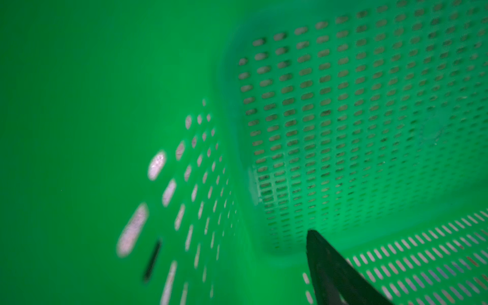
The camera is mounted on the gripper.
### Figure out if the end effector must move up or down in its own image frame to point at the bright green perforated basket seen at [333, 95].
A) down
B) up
B)

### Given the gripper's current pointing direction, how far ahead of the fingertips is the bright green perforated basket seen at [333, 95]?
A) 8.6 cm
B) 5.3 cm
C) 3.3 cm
B)

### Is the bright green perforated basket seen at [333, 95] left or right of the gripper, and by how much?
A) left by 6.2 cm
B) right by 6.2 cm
B)

